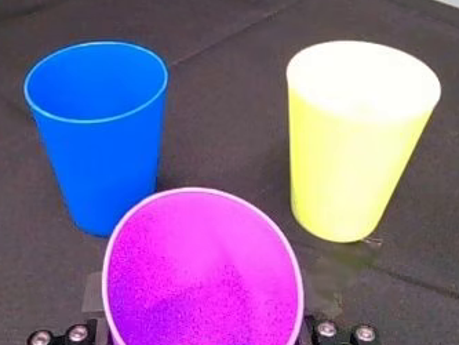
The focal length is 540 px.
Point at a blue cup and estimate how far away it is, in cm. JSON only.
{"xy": [97, 93], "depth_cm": 27.8}
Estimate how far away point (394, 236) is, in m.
0.269
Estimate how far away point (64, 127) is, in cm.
22.0
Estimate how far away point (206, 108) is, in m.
0.358
